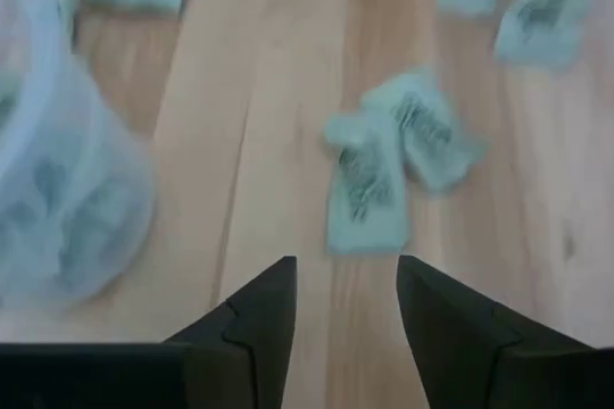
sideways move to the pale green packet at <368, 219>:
right 1.4 centimeters
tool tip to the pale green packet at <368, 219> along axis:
5.4 centimeters
